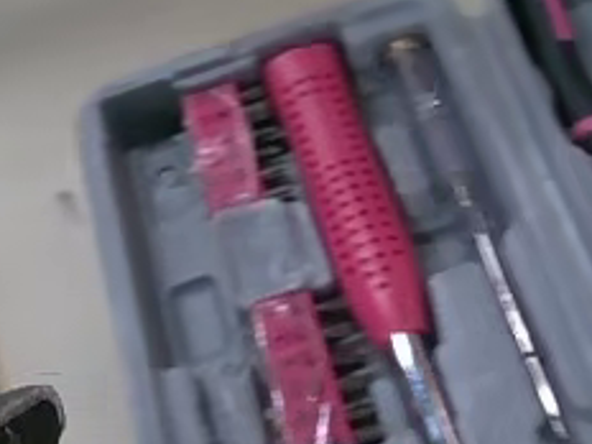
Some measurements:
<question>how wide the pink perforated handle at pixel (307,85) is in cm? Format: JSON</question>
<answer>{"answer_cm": 2.3}</answer>
